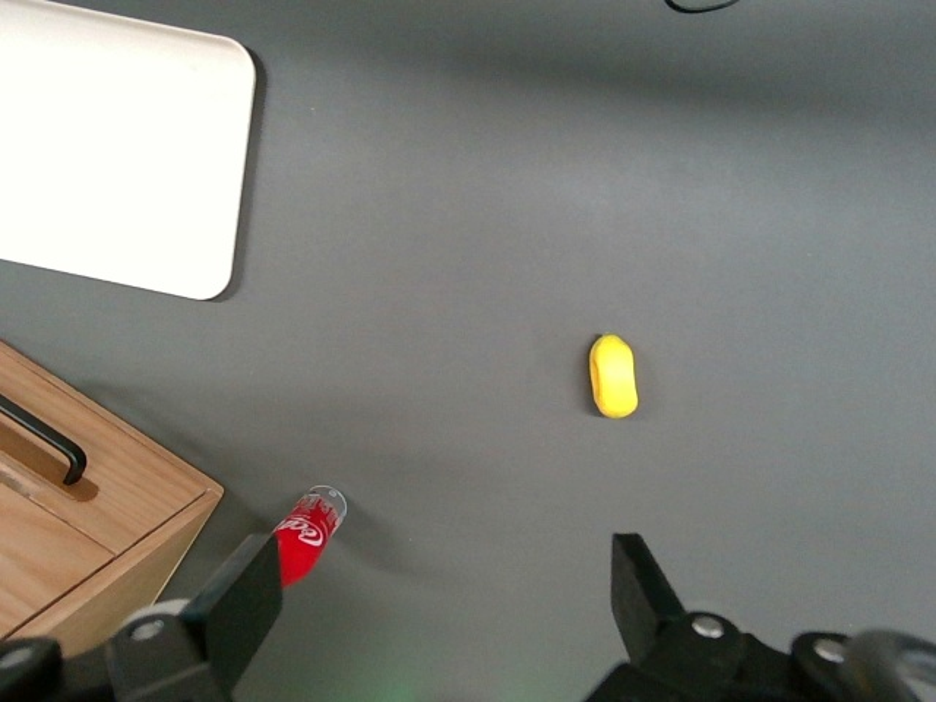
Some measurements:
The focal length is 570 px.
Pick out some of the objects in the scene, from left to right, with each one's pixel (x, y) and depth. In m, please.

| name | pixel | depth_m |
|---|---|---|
| wooden drawer box | [76, 560] | 0.456 |
| white tray | [123, 142] | 0.579 |
| red soda can | [303, 536] | 0.542 |
| yellow object | [614, 391] | 0.552 |

